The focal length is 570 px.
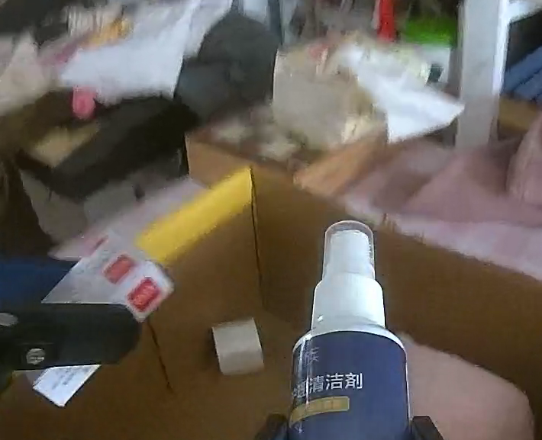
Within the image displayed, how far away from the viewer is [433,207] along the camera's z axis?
1.575 ft

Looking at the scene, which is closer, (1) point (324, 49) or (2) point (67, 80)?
(1) point (324, 49)

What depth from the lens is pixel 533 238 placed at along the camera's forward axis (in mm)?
457

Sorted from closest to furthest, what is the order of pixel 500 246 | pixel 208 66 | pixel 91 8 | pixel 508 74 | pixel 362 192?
pixel 500 246, pixel 362 192, pixel 508 74, pixel 208 66, pixel 91 8

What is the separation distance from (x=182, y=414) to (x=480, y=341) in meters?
0.19

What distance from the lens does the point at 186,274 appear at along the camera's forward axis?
0.33m

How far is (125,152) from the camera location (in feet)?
2.16

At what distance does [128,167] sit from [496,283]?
0.51 m

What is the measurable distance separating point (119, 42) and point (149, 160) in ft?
0.59

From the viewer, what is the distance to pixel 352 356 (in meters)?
0.13

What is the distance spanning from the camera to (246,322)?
0.36 metres

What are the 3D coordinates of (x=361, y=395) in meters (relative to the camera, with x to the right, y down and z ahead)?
(0.020, 0.039, 0.121)

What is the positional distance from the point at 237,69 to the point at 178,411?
467mm

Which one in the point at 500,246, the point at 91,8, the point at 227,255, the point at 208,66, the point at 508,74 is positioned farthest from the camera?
the point at 91,8

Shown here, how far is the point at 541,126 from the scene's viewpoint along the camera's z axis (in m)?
0.47

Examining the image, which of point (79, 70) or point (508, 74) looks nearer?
point (508, 74)

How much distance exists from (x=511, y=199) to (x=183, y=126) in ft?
1.35

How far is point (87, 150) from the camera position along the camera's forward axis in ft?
2.13

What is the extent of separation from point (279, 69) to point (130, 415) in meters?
0.33

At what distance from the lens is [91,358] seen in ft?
0.51

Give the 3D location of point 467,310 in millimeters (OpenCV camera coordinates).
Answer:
(100, 45, 276)

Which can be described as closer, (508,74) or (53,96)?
(508,74)

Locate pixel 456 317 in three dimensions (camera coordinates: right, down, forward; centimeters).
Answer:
(9.6, 5.0, 28.3)
